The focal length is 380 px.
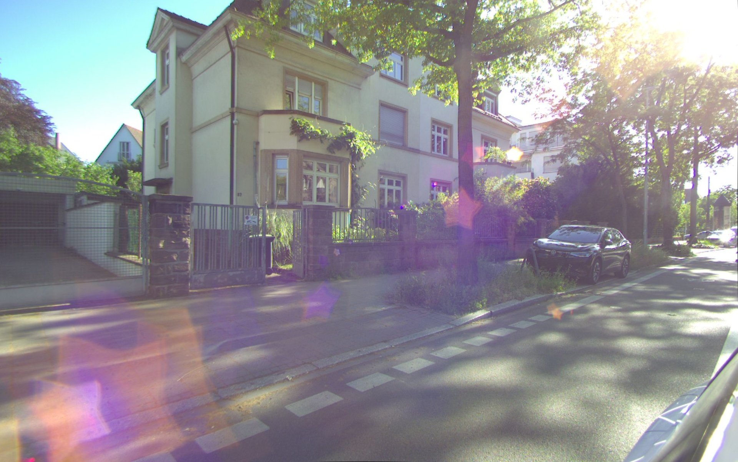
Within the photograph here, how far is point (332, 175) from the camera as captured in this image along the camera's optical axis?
1463 cm

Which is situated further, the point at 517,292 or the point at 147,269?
the point at 517,292

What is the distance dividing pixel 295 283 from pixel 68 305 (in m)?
4.02

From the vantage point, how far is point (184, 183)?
16.1 metres

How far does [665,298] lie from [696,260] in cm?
1400

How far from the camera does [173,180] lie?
15.9 metres

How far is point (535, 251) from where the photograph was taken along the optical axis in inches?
381

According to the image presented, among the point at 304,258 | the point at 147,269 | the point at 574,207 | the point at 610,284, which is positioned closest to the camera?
the point at 147,269

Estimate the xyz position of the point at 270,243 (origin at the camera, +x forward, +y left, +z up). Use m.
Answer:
(10.53, 2.57, -0.44)

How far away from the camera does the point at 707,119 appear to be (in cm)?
2607

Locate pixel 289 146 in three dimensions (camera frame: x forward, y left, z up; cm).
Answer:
(1332, 259, 268)

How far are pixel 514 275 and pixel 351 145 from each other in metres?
7.96

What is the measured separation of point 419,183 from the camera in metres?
19.9

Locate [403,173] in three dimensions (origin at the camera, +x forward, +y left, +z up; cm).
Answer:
(1907, -197, 254)

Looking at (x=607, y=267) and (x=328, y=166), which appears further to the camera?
(x=328, y=166)

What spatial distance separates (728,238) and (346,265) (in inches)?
1550

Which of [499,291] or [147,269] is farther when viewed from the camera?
[499,291]

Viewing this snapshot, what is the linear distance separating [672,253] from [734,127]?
60.0 feet

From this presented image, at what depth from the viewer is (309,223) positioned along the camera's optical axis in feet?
30.7

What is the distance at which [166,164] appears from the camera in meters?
16.4

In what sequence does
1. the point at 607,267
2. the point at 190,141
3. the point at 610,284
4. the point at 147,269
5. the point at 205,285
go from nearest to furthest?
the point at 147,269, the point at 205,285, the point at 610,284, the point at 607,267, the point at 190,141

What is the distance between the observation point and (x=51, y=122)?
40.2 m

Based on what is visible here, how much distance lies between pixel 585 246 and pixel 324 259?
7180mm
